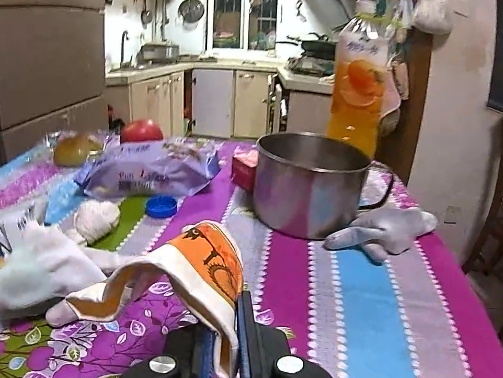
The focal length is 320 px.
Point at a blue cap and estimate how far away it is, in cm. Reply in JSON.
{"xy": [161, 207], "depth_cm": 40.2}
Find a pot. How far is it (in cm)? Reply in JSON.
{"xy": [309, 187], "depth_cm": 33.0}
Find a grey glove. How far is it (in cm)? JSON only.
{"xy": [388, 229], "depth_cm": 32.4}
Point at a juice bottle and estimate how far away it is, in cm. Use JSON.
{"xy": [362, 82], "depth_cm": 41.1}
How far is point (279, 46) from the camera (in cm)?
297.6
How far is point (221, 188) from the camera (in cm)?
46.8
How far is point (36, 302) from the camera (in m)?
0.22
